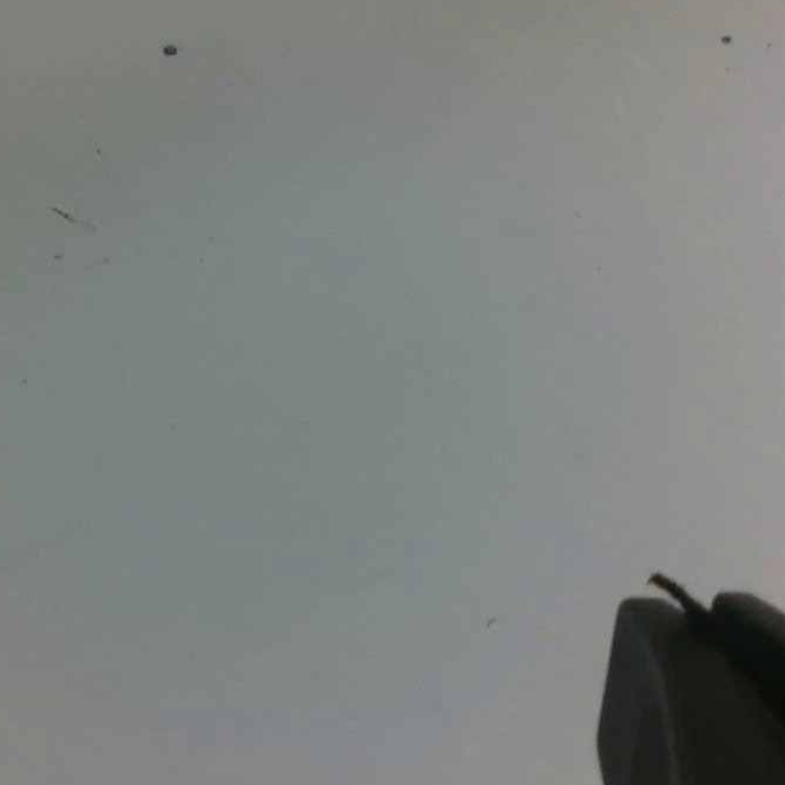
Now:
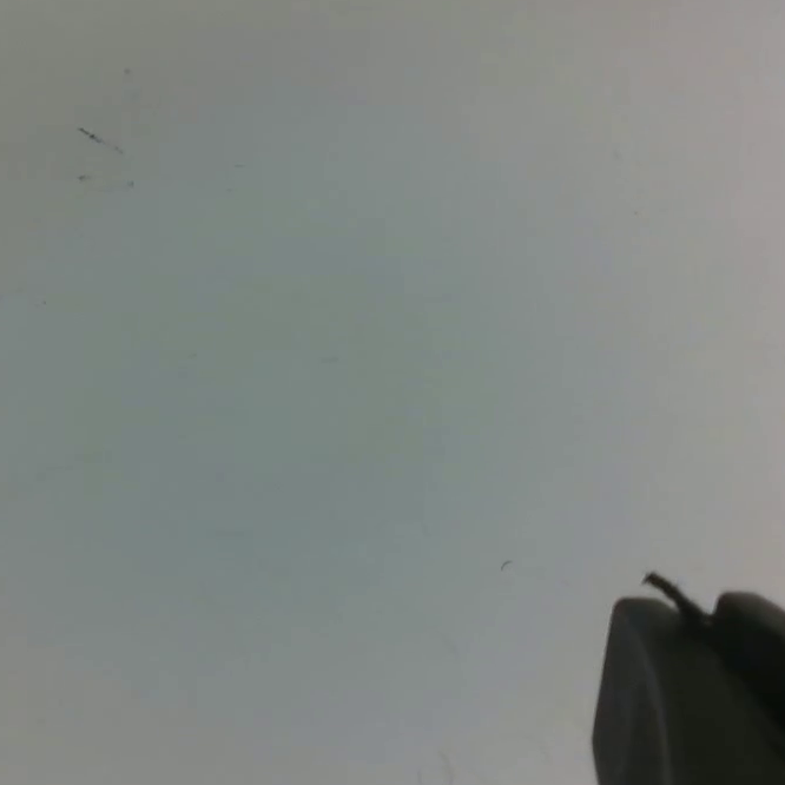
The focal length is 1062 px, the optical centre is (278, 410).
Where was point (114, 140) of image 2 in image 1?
[88, 220]
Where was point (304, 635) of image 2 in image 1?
[292, 701]
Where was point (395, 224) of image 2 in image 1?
[365, 290]
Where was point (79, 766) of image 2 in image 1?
out of view
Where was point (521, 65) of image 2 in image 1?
[481, 132]
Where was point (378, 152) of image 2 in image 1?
[346, 221]
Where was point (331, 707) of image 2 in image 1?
[322, 773]
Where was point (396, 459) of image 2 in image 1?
[376, 520]
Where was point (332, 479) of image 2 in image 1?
[314, 543]
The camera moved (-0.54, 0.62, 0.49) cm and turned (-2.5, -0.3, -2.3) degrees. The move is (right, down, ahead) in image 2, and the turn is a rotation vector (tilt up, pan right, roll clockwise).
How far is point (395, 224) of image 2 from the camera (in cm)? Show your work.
Same point in image 1: (365, 290)
Lens distortion: small
With the camera's turn undone = (365, 290) rotated by (2.5, 0.3, 2.3) degrees = (377, 246)
Parallax in y = 246 − 224 = 22 px
Pixels from centre = 246 − 410 = -164 px
Depth = (focal length × move down − pixels from centre × move ahead) / parallax = (1062 × 0.62 − (-164) × 0.49) / 22 = (658.44 − (-80.36)) / 22 = 738.8 / 22 = 33.6 cm
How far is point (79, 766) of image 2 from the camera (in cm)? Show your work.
Same point in image 1: out of view, so can't triangulate
Estimated depth ≈ 31.3 cm
